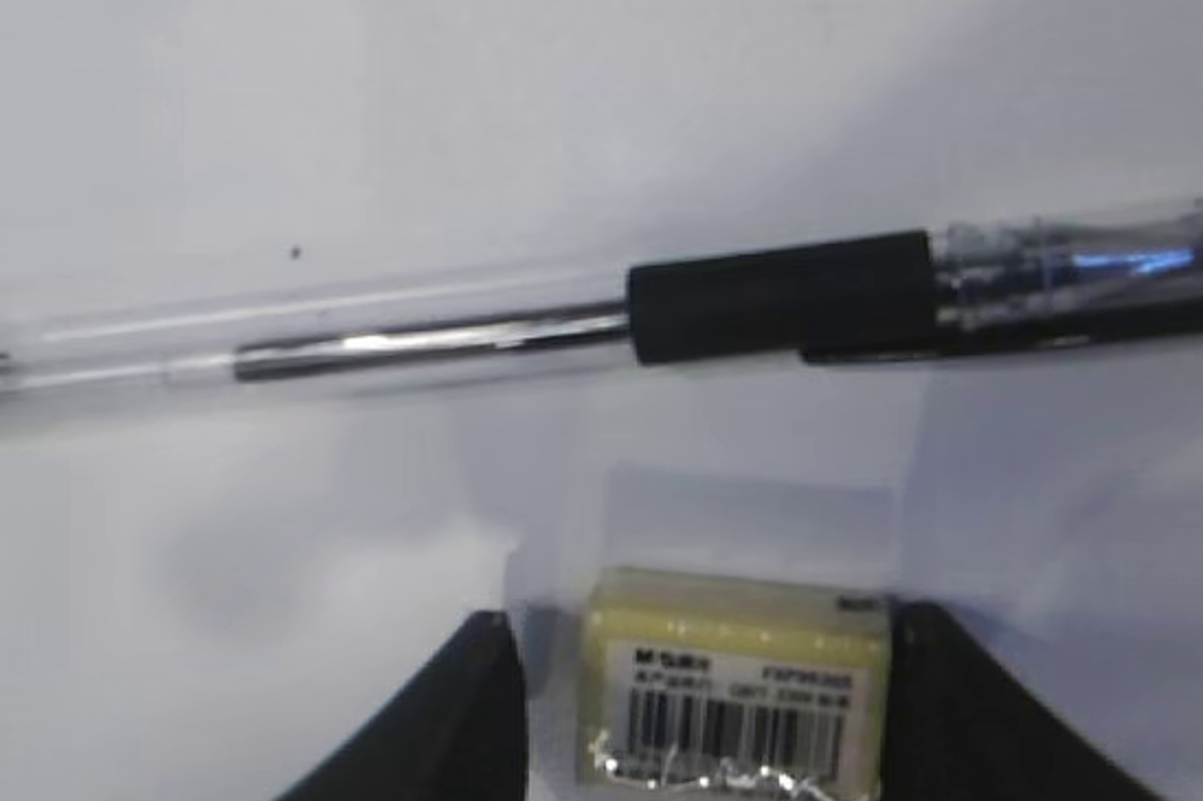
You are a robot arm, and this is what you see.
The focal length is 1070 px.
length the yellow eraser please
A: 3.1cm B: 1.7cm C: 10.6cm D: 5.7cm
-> A: 3.1cm
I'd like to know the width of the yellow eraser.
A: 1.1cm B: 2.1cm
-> B: 2.1cm
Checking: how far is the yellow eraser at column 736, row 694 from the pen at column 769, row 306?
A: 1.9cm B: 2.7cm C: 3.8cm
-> C: 3.8cm
